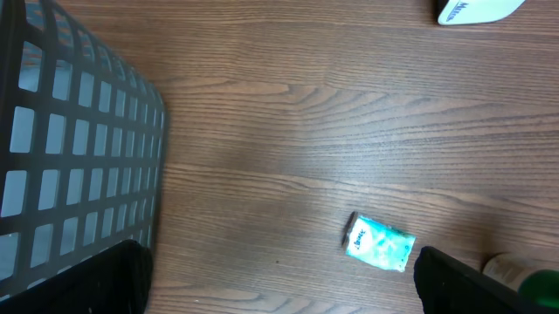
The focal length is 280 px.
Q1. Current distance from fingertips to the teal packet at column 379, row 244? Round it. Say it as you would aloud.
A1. Twenty-eight centimetres

